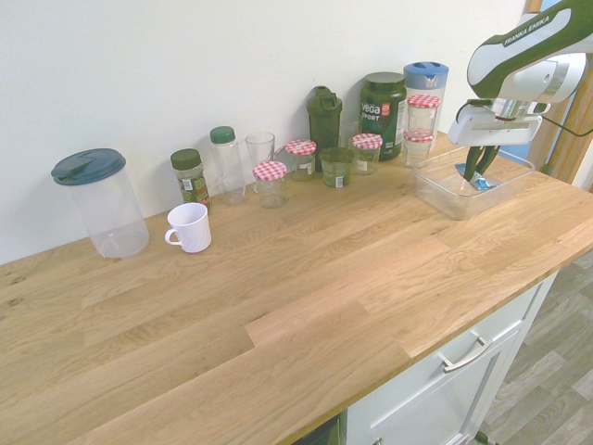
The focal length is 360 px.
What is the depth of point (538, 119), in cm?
75.9
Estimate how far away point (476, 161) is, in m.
0.82
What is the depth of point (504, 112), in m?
0.72
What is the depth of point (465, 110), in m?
0.73
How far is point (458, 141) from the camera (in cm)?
76.1
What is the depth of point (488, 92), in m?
0.61
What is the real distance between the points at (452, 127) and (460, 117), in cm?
2.7
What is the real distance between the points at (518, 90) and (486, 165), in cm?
25.3
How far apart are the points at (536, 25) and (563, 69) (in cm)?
12.7
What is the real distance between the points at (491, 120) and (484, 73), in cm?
17.6
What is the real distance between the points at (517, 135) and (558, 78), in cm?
21.3
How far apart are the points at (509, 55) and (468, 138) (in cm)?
23.1
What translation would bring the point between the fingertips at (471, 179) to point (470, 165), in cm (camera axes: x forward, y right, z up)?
-3.0, -1.7, 2.8
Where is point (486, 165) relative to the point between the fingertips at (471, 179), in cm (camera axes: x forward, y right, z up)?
-3.2, 2.0, 2.8
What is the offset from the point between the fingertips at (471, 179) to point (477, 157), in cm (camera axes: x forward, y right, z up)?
-5.4, -1.1, 4.3
